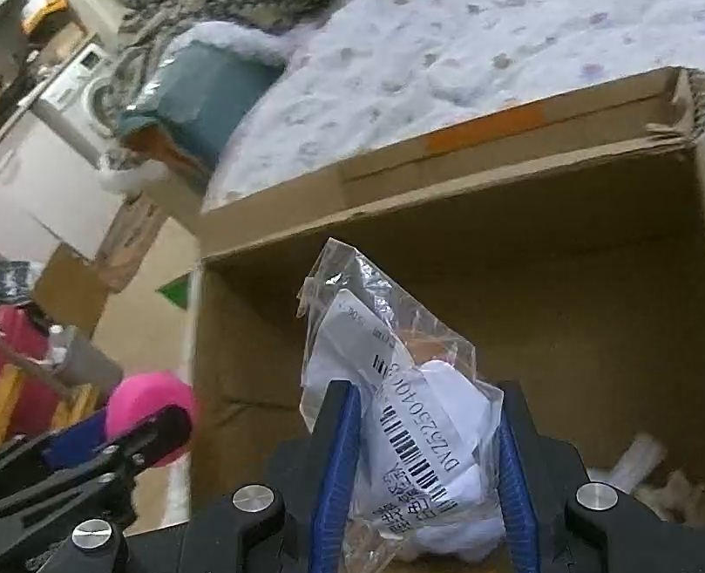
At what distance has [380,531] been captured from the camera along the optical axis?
4.72 inches

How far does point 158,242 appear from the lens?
2256 mm

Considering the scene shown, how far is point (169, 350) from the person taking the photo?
5.472ft

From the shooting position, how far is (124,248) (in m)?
2.50

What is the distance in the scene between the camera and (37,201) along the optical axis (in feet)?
7.69

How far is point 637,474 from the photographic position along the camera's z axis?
8.68 inches

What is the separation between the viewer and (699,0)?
0.41m

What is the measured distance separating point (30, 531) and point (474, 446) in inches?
5.57

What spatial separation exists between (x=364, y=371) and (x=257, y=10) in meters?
0.73

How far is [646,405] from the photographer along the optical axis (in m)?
0.24

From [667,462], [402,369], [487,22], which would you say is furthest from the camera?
[487,22]

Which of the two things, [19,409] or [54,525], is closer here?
[54,525]

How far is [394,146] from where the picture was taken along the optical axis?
43.6 centimetres

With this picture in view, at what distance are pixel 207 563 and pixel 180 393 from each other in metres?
0.18

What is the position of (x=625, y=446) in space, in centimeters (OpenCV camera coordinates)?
(13.9, 8.5, 24.4)

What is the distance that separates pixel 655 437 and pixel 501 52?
0.48m

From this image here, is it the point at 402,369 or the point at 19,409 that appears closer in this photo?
the point at 402,369

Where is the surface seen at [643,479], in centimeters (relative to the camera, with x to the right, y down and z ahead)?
(13.9, 9.7, 22.2)

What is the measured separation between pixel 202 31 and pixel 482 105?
15.85 inches

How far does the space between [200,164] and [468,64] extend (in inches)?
13.63

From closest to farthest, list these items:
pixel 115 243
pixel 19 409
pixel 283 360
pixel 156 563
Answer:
pixel 156 563, pixel 283 360, pixel 19 409, pixel 115 243

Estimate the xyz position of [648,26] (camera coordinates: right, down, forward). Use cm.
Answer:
(29.2, -26.3, 43.4)
